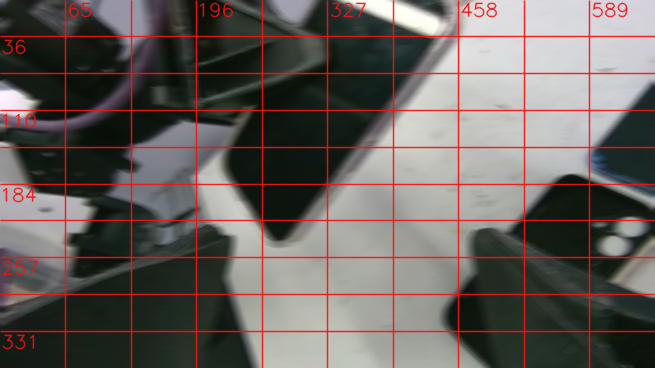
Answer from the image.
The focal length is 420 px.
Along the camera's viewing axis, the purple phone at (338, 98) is 19.9 cm out.
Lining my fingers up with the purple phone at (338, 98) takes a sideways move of 0.6 cm left.
